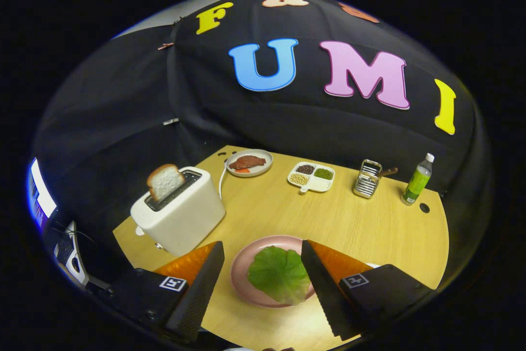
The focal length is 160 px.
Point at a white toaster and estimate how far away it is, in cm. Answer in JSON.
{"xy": [182, 210], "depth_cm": 30.2}
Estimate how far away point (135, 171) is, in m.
0.72
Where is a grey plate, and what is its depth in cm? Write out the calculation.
Position in the image: (264, 156)
Edge pixels: (224, 163), (272, 163)
Apparent span = 272 - 224 = 48 px
Actual span ≈ 21.0 cm
Distance from the camera = focal length · actual span / apparent span = 160 · 21.0 / 48 = 70.0 cm
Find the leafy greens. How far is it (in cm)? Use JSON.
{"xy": [279, 274], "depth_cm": 27.3}
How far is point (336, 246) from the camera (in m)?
0.34
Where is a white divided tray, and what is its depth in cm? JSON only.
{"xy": [314, 183], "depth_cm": 52.7}
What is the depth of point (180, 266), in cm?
8.9
